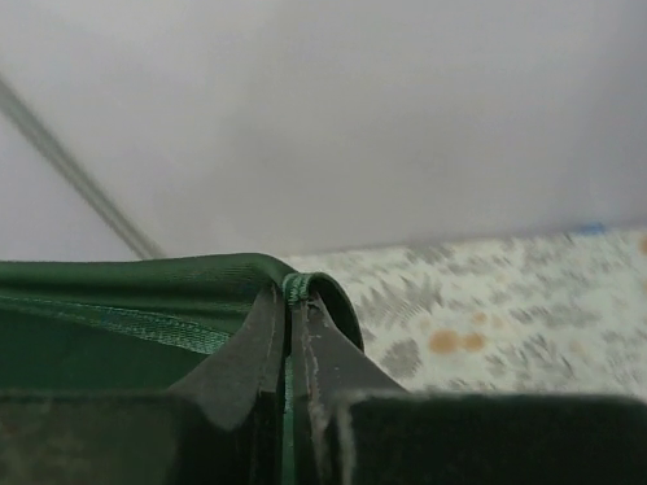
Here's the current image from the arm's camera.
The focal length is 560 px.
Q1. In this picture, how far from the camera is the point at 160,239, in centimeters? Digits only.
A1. 113.0

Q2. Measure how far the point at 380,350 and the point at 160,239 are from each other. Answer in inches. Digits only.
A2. 21.8

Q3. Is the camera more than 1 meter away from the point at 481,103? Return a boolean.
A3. false

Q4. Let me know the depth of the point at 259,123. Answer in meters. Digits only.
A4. 0.811

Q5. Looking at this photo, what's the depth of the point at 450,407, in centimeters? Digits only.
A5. 3.4

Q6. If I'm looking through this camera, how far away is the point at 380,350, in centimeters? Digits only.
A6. 79.5

